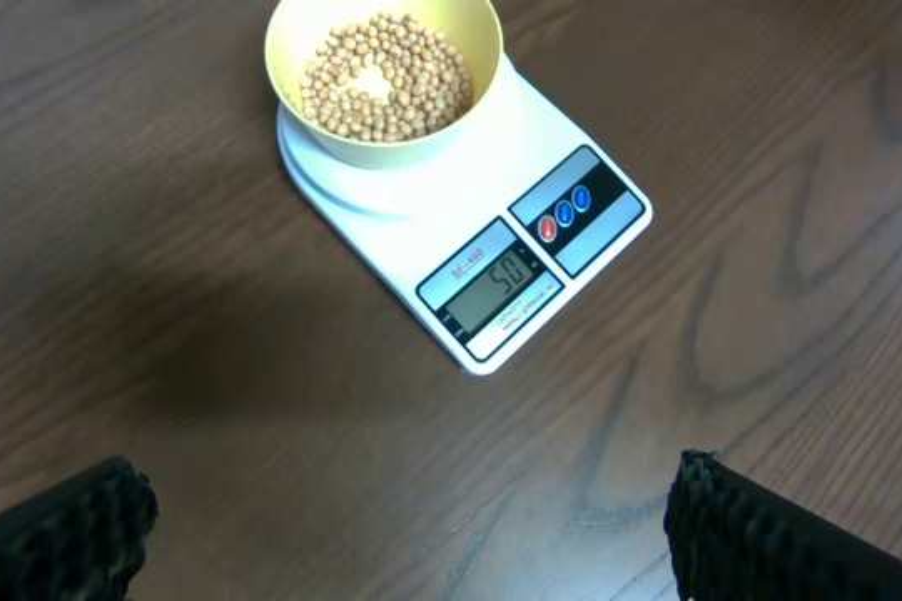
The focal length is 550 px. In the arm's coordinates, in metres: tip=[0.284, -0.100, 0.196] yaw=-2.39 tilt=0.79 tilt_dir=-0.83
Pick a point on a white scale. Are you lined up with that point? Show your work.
White scale: pixel (485, 227)
Going straight down, the gripper lands at: (406, 489)
Gap right in the image ≈ 0.043 m
Gap up in the image ≈ 0.142 m
Image right, in the arm's axes = (cos(yaw), sin(yaw)) = (cos(-2.39), sin(-2.39)) = (-0.731, -0.683)
Image up, in the arm's axes = (-sin(yaw), cos(yaw)) = (0.683, -0.731)
Move = gap right * image right + gap up * image up = 0.043 * (-0.731, -0.683) + 0.142 * (0.683, -0.731) = (0.066, -0.133) m
New position = tip + move = (0.284, -0.100) + (0.066, -0.133) = (0.350, -0.233) m
Distance to move = sqrt(0.066^2 + (-0.133)^2) = 0.148 m
Lined up (within 0.02 m)? 0.148 >= 0.02, so no
